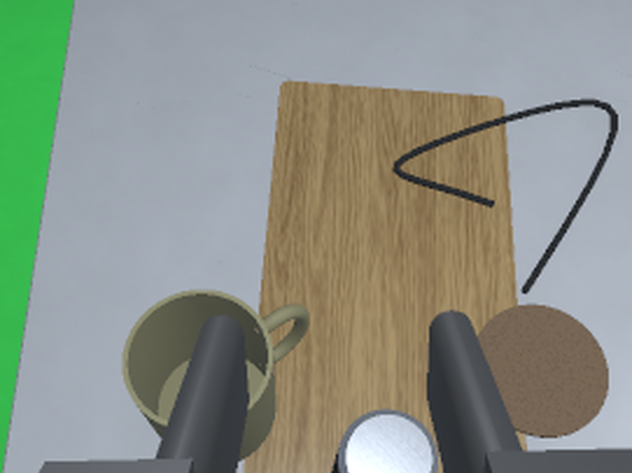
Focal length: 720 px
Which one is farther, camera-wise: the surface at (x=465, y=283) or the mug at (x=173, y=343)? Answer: The surface at (x=465, y=283).
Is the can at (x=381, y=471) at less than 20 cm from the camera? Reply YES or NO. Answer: NO.
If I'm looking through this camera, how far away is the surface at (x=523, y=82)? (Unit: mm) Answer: 660 mm.
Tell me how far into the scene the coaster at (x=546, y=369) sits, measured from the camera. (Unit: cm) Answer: 52.4 cm.
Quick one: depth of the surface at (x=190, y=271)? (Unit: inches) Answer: 22.0 in.
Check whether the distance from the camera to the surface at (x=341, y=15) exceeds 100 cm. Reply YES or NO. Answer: NO.
